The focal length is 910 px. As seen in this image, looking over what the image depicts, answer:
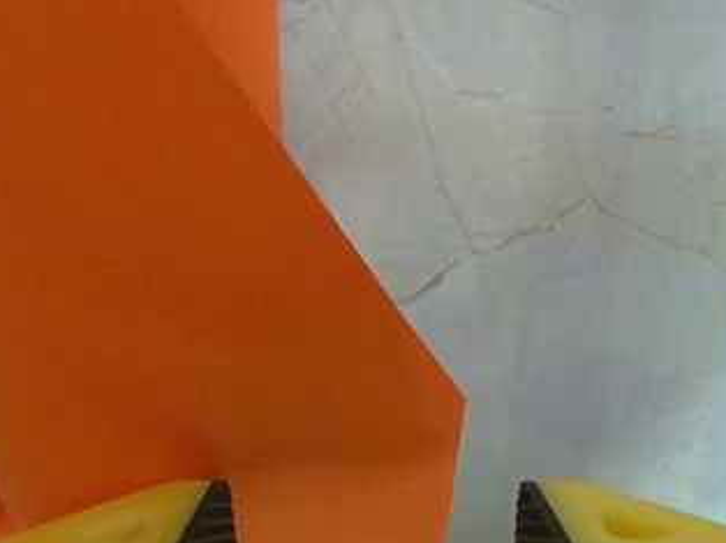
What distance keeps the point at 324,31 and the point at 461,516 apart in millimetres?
95

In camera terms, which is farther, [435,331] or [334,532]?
[435,331]

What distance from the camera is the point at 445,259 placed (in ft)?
0.492

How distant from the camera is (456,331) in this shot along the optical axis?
0.157m

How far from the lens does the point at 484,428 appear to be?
17.0 centimetres

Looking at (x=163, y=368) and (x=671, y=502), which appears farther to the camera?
(x=671, y=502)

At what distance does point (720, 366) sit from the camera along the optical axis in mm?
243

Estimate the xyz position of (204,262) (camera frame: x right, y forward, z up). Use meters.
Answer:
(-0.017, 0.100, 0.001)

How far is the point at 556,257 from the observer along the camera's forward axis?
0.174m

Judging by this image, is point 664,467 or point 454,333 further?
point 664,467

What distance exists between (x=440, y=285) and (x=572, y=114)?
4.4 cm

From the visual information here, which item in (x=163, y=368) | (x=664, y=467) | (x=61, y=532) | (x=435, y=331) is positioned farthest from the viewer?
(x=664, y=467)

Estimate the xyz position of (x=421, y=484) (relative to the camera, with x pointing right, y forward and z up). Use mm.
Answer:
(7, 116, -26)

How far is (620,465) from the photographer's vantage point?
21.4cm

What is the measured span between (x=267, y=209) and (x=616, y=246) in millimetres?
109

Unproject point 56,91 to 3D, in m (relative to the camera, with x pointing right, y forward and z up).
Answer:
(-0.030, 0.088, 0.018)

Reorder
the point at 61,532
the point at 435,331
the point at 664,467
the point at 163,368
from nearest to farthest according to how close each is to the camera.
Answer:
the point at 61,532 → the point at 163,368 → the point at 435,331 → the point at 664,467

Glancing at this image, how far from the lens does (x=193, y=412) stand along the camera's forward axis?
102 millimetres

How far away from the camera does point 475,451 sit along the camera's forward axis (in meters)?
0.170

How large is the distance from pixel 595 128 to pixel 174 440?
0.352 ft

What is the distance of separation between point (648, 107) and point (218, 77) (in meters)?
0.118

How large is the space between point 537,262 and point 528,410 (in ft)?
0.099

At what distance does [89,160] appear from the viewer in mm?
91
